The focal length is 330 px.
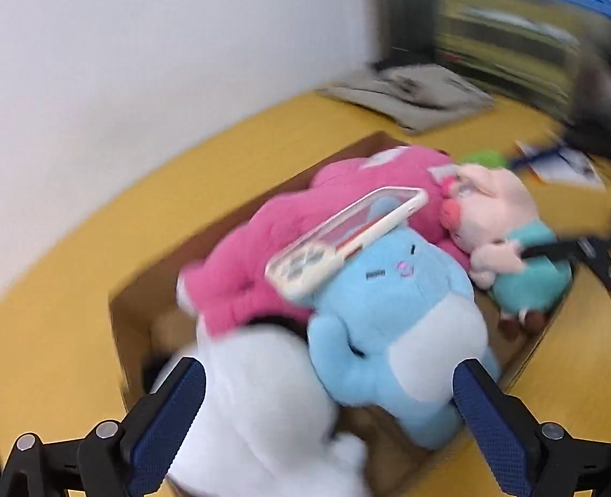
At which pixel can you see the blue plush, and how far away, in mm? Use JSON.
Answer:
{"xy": [388, 317], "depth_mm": 222}

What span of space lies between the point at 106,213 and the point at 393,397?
0.675 metres

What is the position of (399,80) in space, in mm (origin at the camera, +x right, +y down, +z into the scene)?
(206, -386, 662)

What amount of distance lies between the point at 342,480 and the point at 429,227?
0.264m

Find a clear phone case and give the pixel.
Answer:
(350, 237)

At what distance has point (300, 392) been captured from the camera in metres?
0.205

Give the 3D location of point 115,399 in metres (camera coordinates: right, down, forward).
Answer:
(-0.244, 0.184, 0.335)

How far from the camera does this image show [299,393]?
0.204 metres

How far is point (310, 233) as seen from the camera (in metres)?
0.298

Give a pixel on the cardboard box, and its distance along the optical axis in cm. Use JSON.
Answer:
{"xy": [136, 322], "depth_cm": 36.2}

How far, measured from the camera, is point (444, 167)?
12.71 inches

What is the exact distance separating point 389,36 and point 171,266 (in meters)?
0.963

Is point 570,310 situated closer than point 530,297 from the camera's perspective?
No

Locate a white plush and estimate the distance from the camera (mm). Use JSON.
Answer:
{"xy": [254, 408], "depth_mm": 187}

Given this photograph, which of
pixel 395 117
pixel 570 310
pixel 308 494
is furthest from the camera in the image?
pixel 395 117

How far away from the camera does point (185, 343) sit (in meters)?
0.362

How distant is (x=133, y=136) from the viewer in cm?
63.0

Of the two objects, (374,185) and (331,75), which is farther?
(331,75)

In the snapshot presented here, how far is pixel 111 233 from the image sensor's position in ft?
1.873

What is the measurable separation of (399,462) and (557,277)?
0.234m

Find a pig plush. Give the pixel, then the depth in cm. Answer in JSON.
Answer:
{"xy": [500, 226], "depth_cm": 27.3}

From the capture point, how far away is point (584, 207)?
0.409 m

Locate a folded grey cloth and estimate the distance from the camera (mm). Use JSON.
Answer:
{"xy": [414, 98], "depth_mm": 624}
